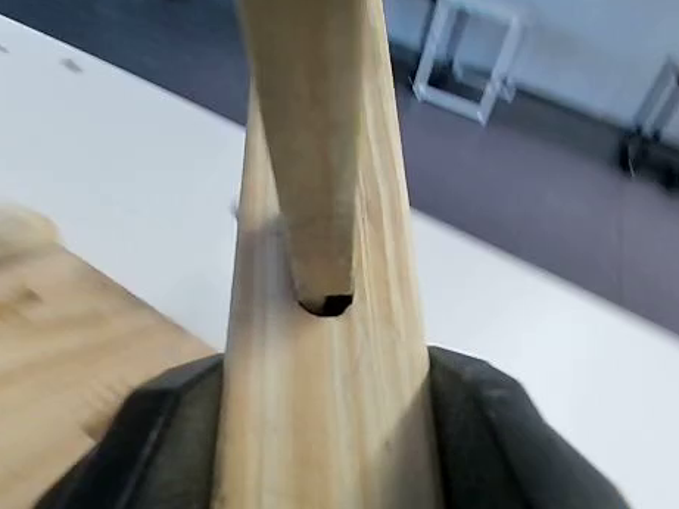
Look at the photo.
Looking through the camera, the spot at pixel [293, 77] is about 0.05 meters away.
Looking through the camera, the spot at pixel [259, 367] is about 0.09 meters away.
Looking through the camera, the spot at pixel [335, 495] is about 0.07 meters away.
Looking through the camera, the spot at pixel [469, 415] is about 0.07 meters away.
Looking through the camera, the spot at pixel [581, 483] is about 0.05 meters away.
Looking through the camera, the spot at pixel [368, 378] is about 0.08 meters away.
